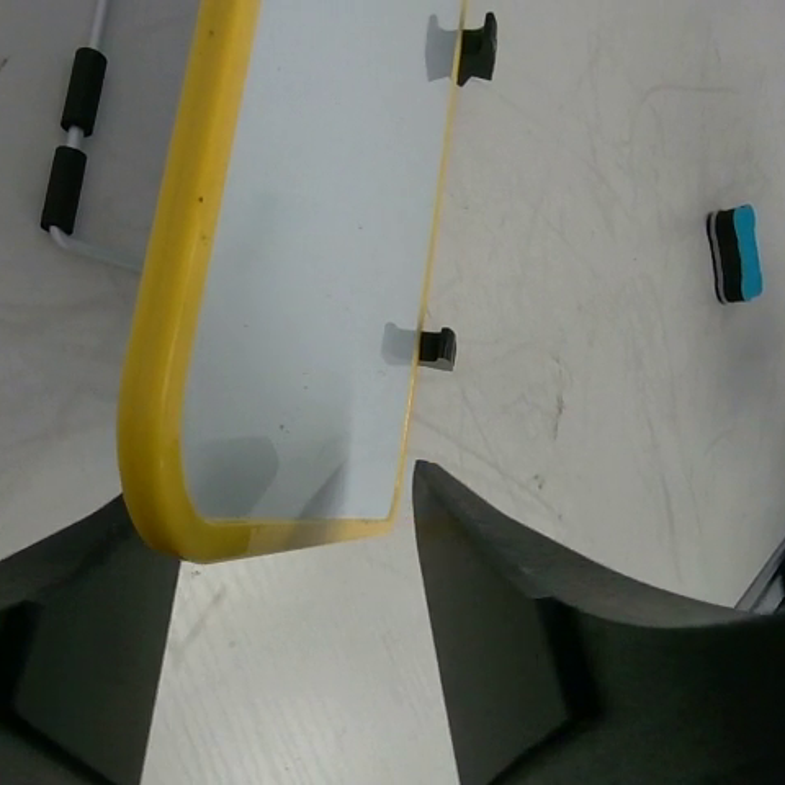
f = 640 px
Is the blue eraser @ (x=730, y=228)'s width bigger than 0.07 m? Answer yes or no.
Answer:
No.
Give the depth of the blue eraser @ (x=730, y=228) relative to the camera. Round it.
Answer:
About 0.47 m.
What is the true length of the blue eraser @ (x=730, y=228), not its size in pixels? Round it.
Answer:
About 0.07 m.
